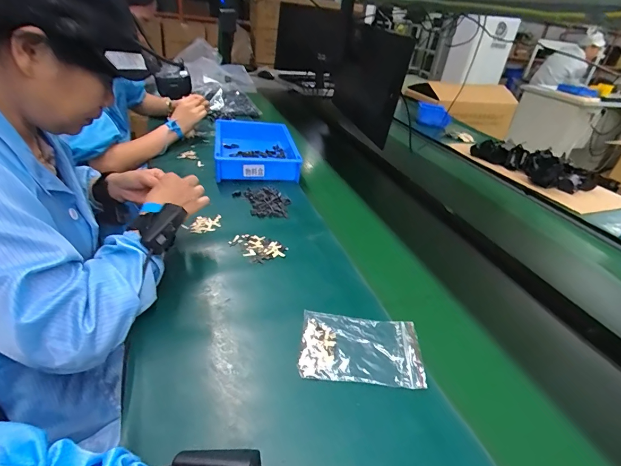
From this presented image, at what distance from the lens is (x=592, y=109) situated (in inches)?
83.90

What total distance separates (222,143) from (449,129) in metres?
0.855

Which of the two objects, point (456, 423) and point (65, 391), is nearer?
point (456, 423)

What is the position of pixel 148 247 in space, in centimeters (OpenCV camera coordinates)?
(-20.2, 1.7, 44.5)

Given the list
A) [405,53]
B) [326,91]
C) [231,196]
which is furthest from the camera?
[326,91]

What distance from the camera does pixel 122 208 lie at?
61.8 cm

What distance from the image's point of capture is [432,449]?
0.367m

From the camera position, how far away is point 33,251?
352 millimetres

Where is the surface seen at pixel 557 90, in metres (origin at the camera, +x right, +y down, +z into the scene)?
(1.491, -0.860, 2.161)

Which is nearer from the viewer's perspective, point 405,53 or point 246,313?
point 246,313

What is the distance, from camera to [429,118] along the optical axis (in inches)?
52.63

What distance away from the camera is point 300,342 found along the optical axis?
1.521ft

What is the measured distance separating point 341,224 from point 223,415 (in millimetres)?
498

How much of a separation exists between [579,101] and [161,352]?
2556 millimetres

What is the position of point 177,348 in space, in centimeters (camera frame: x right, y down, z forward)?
(-16.8, 14.6, 45.3)

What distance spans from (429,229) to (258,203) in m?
0.560

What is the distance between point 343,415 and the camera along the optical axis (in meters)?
0.392

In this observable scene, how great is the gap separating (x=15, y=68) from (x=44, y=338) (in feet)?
0.873

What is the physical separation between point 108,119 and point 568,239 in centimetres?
103.5

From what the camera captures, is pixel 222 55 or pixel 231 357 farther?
pixel 222 55

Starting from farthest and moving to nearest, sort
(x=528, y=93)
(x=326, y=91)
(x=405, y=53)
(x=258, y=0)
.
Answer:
1. (x=528, y=93)
2. (x=326, y=91)
3. (x=258, y=0)
4. (x=405, y=53)

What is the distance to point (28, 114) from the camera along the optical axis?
1.266 feet

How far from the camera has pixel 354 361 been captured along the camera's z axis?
0.444m
